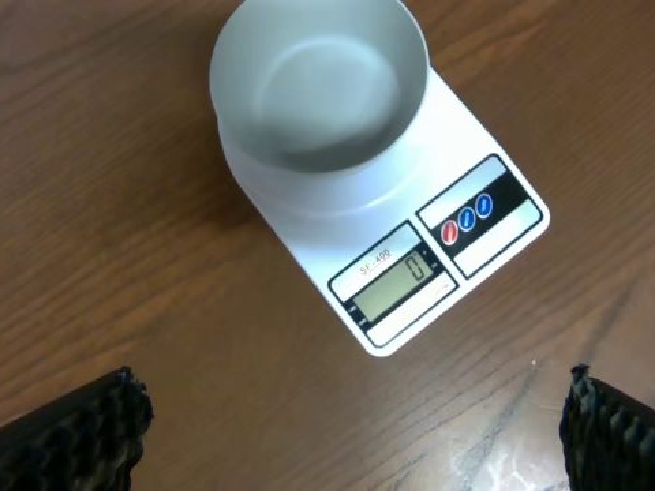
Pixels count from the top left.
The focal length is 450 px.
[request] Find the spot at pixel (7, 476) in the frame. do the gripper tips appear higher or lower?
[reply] higher
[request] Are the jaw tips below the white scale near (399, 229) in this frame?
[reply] yes
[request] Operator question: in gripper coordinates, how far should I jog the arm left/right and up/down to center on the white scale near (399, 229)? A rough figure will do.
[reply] 3cm to the right, then 4cm down
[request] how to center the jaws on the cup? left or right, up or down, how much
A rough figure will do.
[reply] 2cm to the left, then 5cm up
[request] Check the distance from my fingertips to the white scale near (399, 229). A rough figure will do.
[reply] 20cm
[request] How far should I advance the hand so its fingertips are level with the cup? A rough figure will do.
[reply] 23cm
